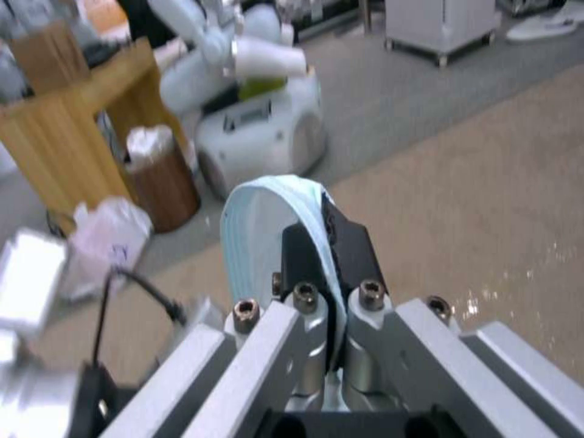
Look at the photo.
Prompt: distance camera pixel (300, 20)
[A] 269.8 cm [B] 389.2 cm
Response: A

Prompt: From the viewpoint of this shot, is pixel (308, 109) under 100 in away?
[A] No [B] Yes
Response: B

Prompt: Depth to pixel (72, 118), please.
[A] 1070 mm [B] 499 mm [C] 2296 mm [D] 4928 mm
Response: A

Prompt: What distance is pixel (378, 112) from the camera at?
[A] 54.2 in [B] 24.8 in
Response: A

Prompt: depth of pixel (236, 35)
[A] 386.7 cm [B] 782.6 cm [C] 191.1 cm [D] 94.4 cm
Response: D

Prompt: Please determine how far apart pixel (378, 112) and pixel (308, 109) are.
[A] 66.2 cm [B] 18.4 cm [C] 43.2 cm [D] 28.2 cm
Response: C

